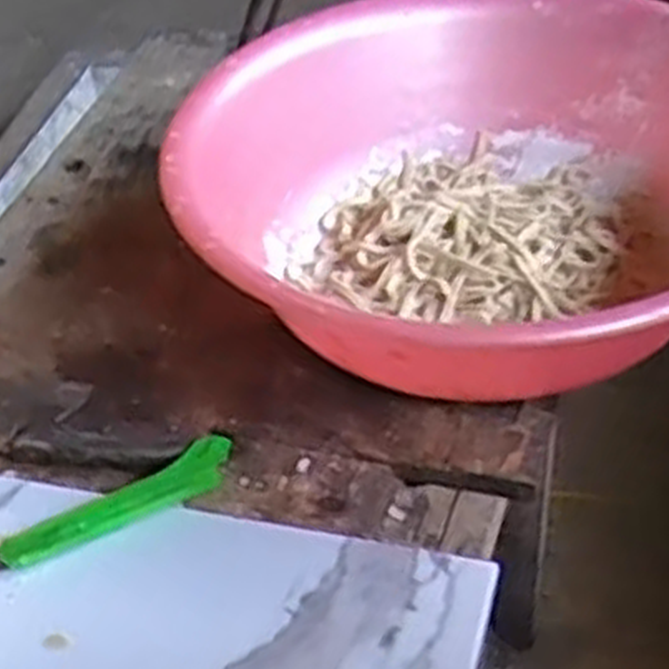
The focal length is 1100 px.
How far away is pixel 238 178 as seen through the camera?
0.786 meters

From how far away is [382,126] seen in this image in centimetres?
89.8

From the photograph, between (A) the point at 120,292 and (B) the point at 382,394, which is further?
(A) the point at 120,292

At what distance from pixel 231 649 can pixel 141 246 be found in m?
0.377

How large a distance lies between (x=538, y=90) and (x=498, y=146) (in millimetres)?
51

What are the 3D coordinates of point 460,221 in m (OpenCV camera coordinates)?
(0.089, -0.079, 0.802)

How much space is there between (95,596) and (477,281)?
32.8cm

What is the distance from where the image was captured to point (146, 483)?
2.092 feet

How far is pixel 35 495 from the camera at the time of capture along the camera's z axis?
2.148 feet

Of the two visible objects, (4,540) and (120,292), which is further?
(120,292)

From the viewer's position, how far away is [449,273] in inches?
29.82

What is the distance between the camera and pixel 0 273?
848 mm

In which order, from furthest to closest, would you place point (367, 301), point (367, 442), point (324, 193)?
point (324, 193), point (367, 301), point (367, 442)

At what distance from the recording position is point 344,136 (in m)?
0.880

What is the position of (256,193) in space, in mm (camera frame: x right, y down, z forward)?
(-56, -99, 803)

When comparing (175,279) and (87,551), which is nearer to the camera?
(87,551)

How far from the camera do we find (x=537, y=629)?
1525 mm

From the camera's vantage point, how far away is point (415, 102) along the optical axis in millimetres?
895

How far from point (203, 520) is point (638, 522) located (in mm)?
1273

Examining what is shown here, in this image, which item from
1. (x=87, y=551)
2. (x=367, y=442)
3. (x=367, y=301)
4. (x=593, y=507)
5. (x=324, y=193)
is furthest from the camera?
(x=593, y=507)

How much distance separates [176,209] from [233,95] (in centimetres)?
14.8

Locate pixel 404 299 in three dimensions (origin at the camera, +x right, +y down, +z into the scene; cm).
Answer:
(4.7, -2.3, 75.2)

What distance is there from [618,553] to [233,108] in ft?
3.818
